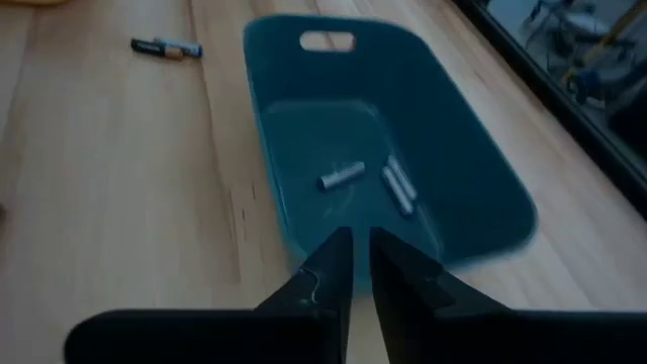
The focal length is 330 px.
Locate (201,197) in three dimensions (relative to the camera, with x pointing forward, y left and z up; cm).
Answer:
(23.2, 8.8, -1.0)

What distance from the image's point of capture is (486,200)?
211 millimetres

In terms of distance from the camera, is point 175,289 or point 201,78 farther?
point 201,78

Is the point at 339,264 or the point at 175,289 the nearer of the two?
the point at 339,264

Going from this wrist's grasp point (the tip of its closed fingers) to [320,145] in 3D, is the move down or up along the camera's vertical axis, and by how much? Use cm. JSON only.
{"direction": "up", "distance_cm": 5.1}

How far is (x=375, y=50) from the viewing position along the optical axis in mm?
279

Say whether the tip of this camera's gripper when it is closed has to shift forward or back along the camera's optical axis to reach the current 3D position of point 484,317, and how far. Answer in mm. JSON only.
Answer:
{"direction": "back", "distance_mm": 67}

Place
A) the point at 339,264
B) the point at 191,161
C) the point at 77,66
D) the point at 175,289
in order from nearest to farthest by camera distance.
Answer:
1. the point at 339,264
2. the point at 175,289
3. the point at 191,161
4. the point at 77,66

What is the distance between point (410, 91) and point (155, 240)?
0.222m

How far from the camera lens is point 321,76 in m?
0.287

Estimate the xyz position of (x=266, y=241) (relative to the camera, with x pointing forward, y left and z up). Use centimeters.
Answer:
(22.4, 4.1, -3.9)

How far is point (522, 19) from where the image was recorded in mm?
2602

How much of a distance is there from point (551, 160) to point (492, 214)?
0.195 meters

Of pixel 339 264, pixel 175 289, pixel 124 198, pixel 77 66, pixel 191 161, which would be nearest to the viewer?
pixel 339 264

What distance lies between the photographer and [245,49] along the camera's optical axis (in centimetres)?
21.9

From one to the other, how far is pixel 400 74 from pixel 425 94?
3.4 centimetres

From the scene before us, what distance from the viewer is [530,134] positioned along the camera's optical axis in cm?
35.8

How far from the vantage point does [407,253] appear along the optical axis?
3.30 inches

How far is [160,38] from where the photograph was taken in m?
0.301

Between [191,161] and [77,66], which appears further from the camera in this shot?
[77,66]

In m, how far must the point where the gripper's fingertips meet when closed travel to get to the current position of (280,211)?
0.080

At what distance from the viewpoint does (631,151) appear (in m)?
1.895

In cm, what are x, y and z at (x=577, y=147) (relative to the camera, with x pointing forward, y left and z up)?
(36.6, -28.1, 4.1)

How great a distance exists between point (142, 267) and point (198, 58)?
205 millimetres

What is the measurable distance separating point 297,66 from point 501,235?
196mm

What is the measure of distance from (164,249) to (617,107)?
2.692 m

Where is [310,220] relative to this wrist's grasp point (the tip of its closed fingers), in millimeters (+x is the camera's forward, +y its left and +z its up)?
(128, 22, -8)
